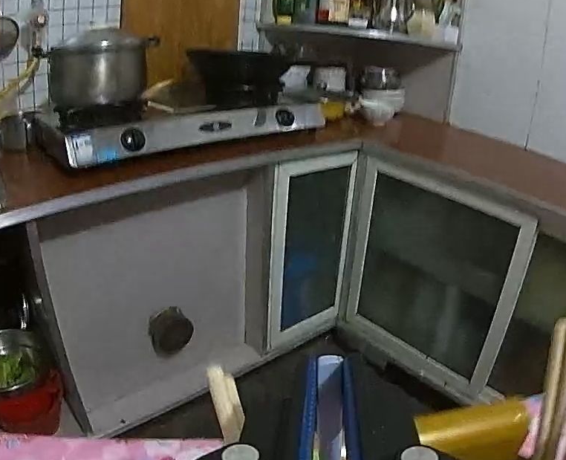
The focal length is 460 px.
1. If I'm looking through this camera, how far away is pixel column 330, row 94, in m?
1.50 metres
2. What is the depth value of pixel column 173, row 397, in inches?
47 inches
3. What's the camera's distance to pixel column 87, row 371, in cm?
101 centimetres
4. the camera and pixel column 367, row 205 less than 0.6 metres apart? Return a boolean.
false
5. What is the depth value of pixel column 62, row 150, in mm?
868 millimetres
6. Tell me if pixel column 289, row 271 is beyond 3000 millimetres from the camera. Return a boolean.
false
